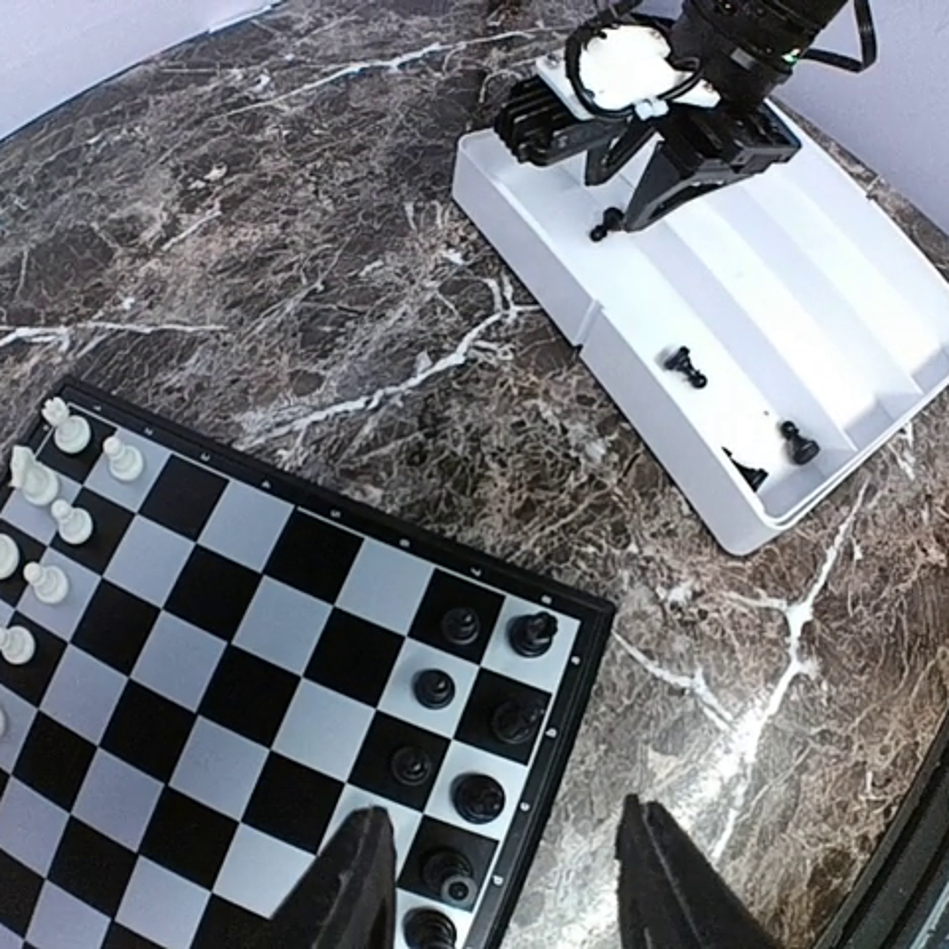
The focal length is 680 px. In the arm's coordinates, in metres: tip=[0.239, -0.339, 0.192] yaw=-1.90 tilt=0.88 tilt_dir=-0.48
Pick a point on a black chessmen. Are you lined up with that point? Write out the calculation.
Black chessmen: pixel (475, 795)
Spot straight below the gripper: (429, 805)
Error right in the picture ≈ 0.017 m
Error up in the picture ≈ 0.004 m
Picture right, in the arm's axes = (cos(yaw), sin(yaw)) = (cos(-1.90), sin(-1.90)) = (-0.323, -0.946)
Picture up, in the arm's axes = (-sin(yaw), cos(yaw)) = (0.946, -0.323)
Move = error right * picture right + error up * picture up = 0.017 * (-0.323, -0.946) + 0.004 * (0.946, -0.323) = (-0.002, -0.017) m
New position = tip + move = (0.239, -0.339) + (-0.002, -0.017) = (0.237, -0.356) m
Distance to move = sqrt((-0.002)^2 + (-0.017)^2) = 0.017 m
Lined up (within 0.02 m)? 0.017 < 0.02, so yes
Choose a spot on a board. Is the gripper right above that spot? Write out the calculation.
Board: pixel (212, 702)
Spot straight below the gripper: (429, 805)
Error right in the picture ≈ -0.086 m
Error up in the picture ≈ 0.035 m
Picture right, in the arm's axes = (cos(yaw), sin(yaw)) = (cos(-1.90), sin(-1.90)) = (-0.323, -0.946)
Picture up, in the arm's axes = (-sin(yaw), cos(yaw)) = (0.946, -0.323)
Move = error right * picture right + error up * picture up = -0.086 * (-0.323, -0.946) + 0.035 * (0.946, -0.323) = (0.061, 0.070) m
New position = tip + move = (0.239, -0.339) + (0.061, 0.070) = (0.300, -0.269) m
Distance to move = sqrt(0.061^2 + 0.070^2) = 0.093 m
Lined up (within 0.02 m)? 0.093 >= 0.02, so no
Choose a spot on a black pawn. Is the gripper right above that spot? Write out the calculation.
Black pawn: pixel (532, 633)
Spot straight below the gripper: (429, 805)
Error right in the picture ≈ 0.040 m
Error up in the picture ≈ 0.068 m
Picture right, in the arm's axes = (cos(yaw), sin(yaw)) = (cos(-1.90), sin(-1.90)) = (-0.323, -0.946)
Picture up, in the arm's axes = (-sin(yaw), cos(yaw)) = (0.946, -0.323)
Move = error right * picture right + error up * picture up = 0.040 * (-0.323, -0.946) + 0.068 * (0.946, -0.323) = (0.051, -0.060) m
New position = tip + move = (0.239, -0.339) + (0.051, -0.060) = (0.290, -0.399) m
Distance to move = sqrt(0.051^2 + (-0.060)^2) = 0.079 m
Lined up (within 0.02 m)? 0.079 >= 0.02, so no
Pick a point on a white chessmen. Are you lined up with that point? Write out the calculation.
White chessmen: pixel (70, 426)
Spot straight below the gripper: (429, 805)
Error right in the picture ≈ -0.170 m
Error up in the picture ≈ 0.148 m
Picture right, in the arm's axes = (cos(yaw), sin(yaw)) = (cos(-1.90), sin(-1.90)) = (-0.323, -0.946)
Picture up, in the arm's axes = (-sin(yaw), cos(yaw)) = (0.946, -0.323)
Move = error right * picture right + error up * picture up = -0.170 * (-0.323, -0.946) + 0.148 * (0.946, -0.323) = (0.195, 0.113) m
New position = tip + move = (0.239, -0.339) + (0.195, 0.113) = (0.434, -0.226) m
Distance to move = sqrt(0.195^2 + 0.113^2) = 0.225 m
Lined up (within 0.02 m)? 0.225 >= 0.02, so no
